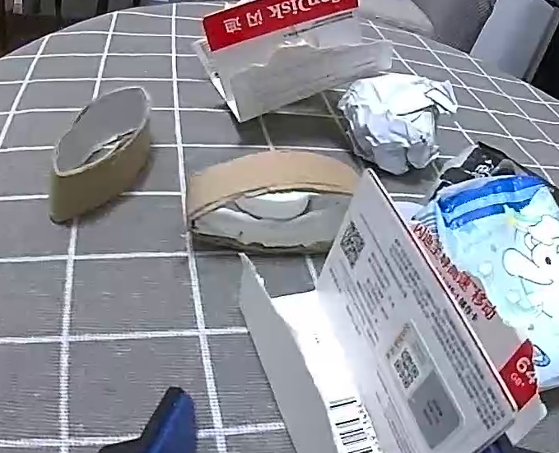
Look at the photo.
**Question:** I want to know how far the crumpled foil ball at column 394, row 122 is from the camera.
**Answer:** 8.2 inches

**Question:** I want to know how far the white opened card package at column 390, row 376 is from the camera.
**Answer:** 4.5 inches

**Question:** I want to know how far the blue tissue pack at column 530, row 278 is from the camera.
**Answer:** 6.1 inches

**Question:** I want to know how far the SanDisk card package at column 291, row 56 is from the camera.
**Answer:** 7.8 inches

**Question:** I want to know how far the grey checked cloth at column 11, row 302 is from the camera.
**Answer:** 5.4 inches

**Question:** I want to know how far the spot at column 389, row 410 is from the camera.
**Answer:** 4.5 inches

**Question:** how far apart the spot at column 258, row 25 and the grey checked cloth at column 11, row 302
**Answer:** 6.2 inches

